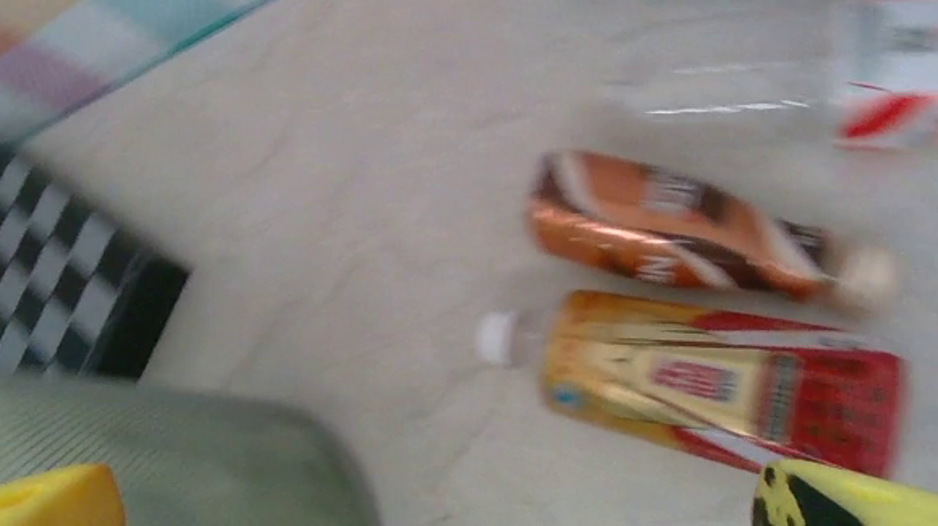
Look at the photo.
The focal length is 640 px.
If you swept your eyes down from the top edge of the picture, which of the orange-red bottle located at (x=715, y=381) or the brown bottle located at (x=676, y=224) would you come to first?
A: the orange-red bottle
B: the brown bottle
B: the brown bottle
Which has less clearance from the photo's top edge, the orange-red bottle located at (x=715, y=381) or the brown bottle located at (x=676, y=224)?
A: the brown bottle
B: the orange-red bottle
A: the brown bottle
